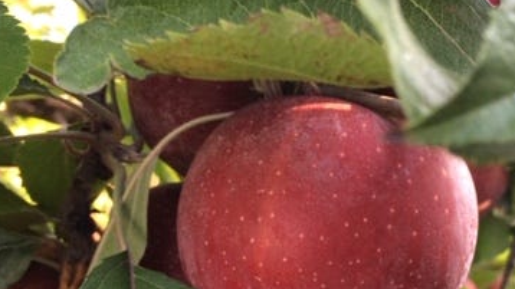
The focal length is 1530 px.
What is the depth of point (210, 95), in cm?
44.6
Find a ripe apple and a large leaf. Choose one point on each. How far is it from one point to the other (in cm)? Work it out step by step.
Ripe apple: pixel (324, 232), depth ≈ 38.6 cm
Large leaf: pixel (272, 9), depth ≈ 36.2 cm
Difference across the image ≈ 5.5 cm
Depth difference = 38.6 − 36.2 = 2.4 cm
Total distance = √(difference across the image² + depth difference²) = √(5.5² + 2.4²) = 6.0 cm
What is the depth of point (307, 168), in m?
0.39
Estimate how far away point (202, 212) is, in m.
0.40
